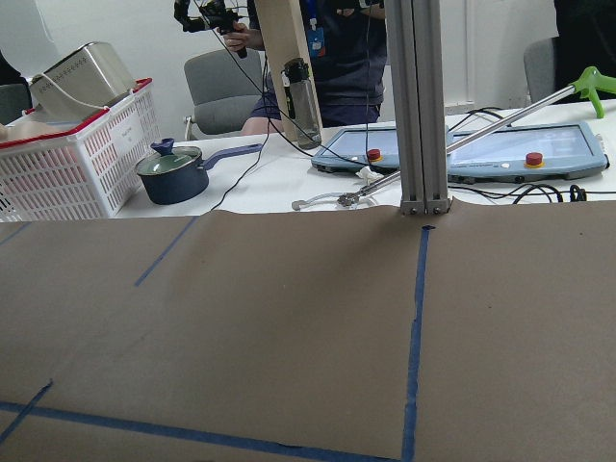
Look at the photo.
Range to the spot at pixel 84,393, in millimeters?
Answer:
~482 mm
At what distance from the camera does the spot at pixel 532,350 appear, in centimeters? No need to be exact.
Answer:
~42 cm
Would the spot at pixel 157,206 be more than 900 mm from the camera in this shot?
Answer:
yes
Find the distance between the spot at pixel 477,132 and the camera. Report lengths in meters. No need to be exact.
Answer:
~0.99 m
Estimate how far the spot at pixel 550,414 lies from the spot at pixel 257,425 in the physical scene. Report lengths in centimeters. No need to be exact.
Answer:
~25 cm
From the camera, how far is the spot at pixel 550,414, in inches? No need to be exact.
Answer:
~14 in
